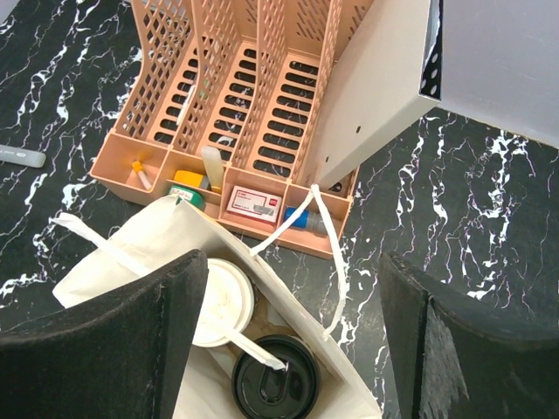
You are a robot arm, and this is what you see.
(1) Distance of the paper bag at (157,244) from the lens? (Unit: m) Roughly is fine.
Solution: 0.31 m
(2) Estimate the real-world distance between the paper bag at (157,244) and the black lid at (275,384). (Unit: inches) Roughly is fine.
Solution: 7 in
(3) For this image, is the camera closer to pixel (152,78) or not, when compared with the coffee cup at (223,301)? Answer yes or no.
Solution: no
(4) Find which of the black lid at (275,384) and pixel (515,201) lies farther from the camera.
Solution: pixel (515,201)
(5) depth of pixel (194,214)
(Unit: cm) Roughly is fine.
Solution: 31 cm
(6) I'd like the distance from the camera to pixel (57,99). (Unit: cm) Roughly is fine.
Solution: 63 cm
